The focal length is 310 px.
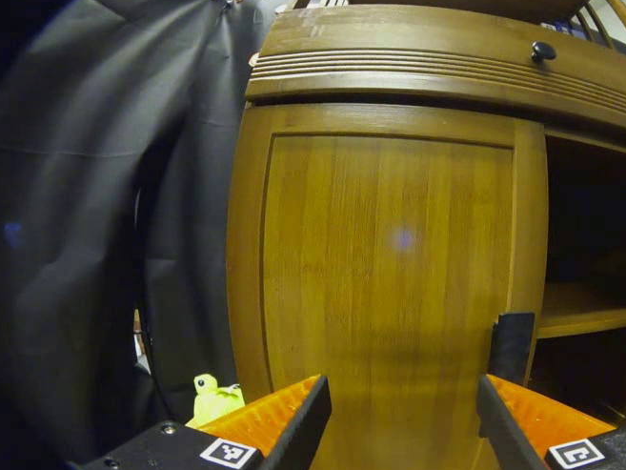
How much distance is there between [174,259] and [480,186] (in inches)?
24.54

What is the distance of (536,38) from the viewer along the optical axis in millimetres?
190

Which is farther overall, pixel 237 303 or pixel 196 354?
pixel 196 354

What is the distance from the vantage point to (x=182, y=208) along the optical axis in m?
0.645

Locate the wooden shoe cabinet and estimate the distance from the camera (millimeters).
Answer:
(465, 57), 209 millimeters

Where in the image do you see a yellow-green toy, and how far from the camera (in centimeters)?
(214, 396), 38.1 centimeters

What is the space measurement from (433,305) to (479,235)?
0.074 m

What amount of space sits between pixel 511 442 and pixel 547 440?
1.4 centimetres

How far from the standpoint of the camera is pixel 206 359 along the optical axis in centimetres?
66.8

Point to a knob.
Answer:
(543, 51)

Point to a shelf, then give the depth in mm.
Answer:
[606, 310], 217 mm

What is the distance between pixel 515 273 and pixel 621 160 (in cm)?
23.7

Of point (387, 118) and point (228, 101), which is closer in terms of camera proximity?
point (387, 118)

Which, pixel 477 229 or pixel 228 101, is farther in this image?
pixel 228 101

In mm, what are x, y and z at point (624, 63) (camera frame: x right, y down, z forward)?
(338, -251, 156)

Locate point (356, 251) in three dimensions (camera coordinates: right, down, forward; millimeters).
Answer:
(33, 14, 232)

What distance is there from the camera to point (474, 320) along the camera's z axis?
21.1 cm

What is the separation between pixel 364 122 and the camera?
22.9cm

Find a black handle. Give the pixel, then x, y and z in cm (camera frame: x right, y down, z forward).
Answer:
[512,342], at (14.5, 9.5, 18.0)

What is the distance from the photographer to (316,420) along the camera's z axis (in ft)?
0.393

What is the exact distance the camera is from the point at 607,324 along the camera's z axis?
184 mm

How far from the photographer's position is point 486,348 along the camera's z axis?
0.207 meters
